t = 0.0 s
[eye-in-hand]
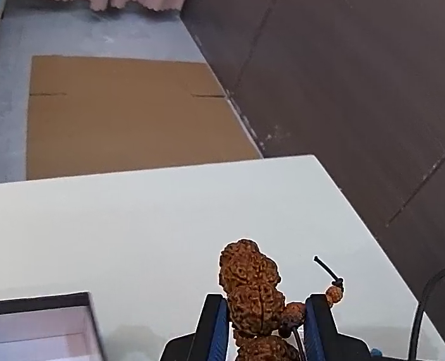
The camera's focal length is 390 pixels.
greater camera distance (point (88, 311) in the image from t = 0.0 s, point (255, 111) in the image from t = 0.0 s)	point (255, 111) in the image from t = 0.0 s
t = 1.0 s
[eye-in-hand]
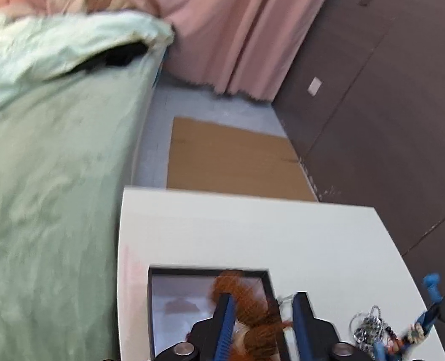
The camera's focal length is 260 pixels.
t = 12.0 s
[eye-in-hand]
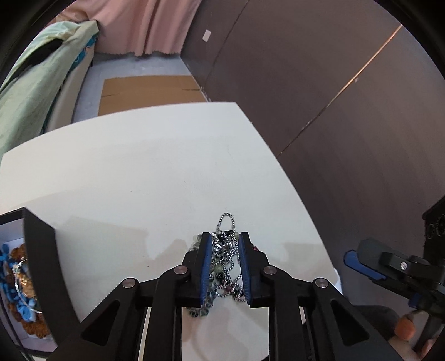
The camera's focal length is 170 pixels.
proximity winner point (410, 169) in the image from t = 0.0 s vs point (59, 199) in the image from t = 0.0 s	point (59, 199) in the image from t = 0.0 s
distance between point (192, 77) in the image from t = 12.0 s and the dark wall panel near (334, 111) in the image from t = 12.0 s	111 cm
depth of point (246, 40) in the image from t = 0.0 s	125 cm
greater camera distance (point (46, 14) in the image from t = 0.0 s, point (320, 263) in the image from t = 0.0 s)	point (46, 14) in the image from t = 0.0 s
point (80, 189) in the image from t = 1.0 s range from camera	30 cm
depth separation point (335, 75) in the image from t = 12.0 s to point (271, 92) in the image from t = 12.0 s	24 cm
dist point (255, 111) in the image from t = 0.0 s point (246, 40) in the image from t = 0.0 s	26 cm
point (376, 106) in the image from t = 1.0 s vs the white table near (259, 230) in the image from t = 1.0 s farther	point (376, 106) in the image from t = 1.0 s
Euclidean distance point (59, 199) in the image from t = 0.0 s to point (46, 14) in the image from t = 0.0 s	148 cm
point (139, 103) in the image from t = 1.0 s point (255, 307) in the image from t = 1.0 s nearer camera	point (255, 307) in the image from t = 1.0 s
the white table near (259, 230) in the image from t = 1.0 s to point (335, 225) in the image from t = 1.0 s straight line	14 cm
